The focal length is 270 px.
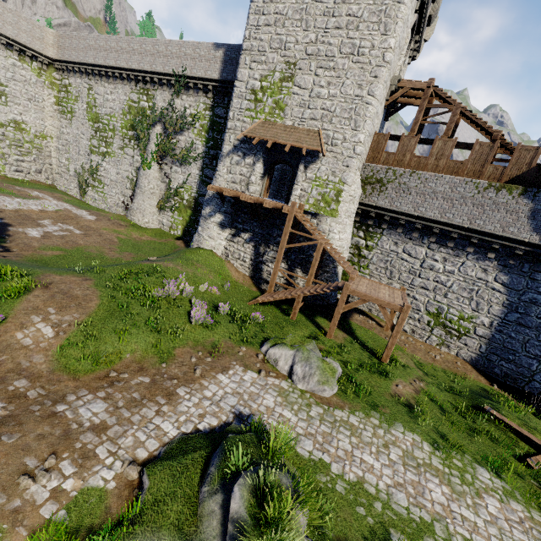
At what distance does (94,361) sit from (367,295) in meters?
11.9

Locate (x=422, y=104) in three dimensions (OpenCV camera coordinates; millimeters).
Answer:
(9773, -10698, 17422)

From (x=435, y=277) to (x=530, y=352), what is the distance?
5.85m

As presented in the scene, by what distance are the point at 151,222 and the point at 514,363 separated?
2956 centimetres

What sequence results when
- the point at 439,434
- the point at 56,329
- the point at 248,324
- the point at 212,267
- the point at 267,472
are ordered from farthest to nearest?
the point at 212,267 → the point at 248,324 → the point at 439,434 → the point at 56,329 → the point at 267,472

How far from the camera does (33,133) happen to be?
29.8m

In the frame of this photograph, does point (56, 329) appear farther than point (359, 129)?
No

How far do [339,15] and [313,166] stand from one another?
8.39 metres

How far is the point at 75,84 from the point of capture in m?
28.8

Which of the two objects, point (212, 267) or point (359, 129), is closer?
point (359, 129)

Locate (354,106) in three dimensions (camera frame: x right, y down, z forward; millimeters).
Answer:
(5024, -9769, 16156)

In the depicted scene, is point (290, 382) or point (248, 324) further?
point (248, 324)

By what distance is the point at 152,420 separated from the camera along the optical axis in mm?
7754

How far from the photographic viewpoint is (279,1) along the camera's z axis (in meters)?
16.9

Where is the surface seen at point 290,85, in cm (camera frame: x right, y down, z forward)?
(128, -1187, 1739)

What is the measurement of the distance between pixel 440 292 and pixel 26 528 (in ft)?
63.5

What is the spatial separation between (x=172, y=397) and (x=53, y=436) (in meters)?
3.04

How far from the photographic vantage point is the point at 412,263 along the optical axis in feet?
57.7

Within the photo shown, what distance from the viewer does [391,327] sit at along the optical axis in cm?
1353

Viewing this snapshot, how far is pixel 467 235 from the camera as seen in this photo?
15.4m

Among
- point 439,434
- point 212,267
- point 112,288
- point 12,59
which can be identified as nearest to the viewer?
point 439,434

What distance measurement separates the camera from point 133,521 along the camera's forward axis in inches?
211

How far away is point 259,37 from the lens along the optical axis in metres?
17.7
